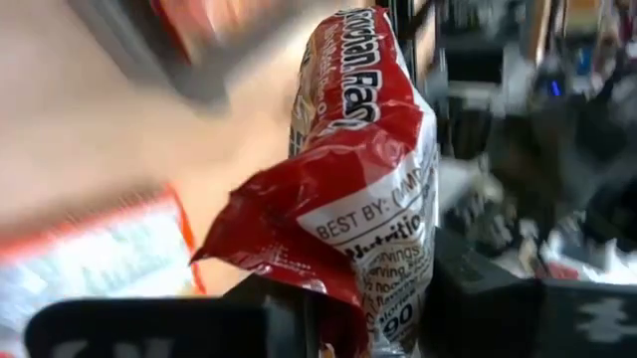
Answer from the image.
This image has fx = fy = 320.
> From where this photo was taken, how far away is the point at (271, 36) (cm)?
31.6
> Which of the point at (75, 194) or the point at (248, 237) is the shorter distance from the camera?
point at (248, 237)
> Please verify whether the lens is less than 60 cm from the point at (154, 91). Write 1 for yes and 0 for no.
1
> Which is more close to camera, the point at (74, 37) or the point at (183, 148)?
point at (74, 37)
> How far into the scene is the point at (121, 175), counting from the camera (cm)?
23.5
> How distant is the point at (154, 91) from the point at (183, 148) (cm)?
4.9
